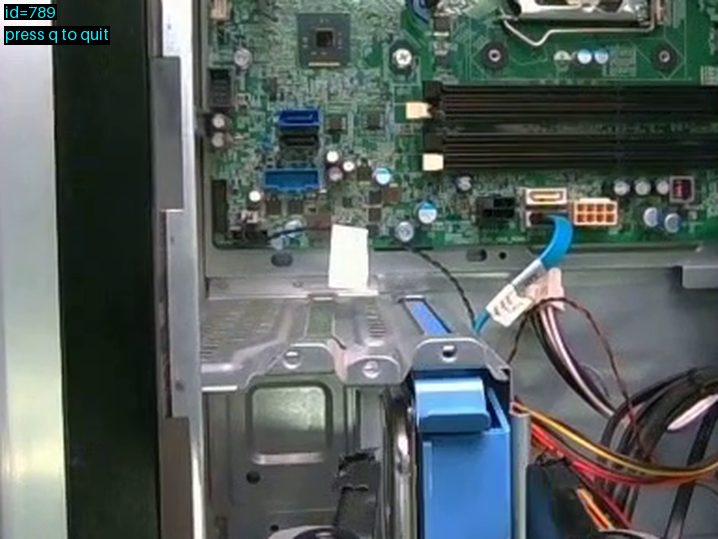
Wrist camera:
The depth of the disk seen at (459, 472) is 7 in.
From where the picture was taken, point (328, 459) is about 13 in away.
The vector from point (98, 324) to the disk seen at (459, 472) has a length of 3 in.
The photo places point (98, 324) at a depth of 6 in.
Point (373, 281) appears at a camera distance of 13 in.
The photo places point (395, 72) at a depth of 12 in.
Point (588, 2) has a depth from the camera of 12 in.
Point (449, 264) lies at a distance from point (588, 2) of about 5 in.
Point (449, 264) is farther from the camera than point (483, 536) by 6 in.
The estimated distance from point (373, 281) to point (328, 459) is 3 in.
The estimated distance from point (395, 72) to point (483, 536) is 8 in.
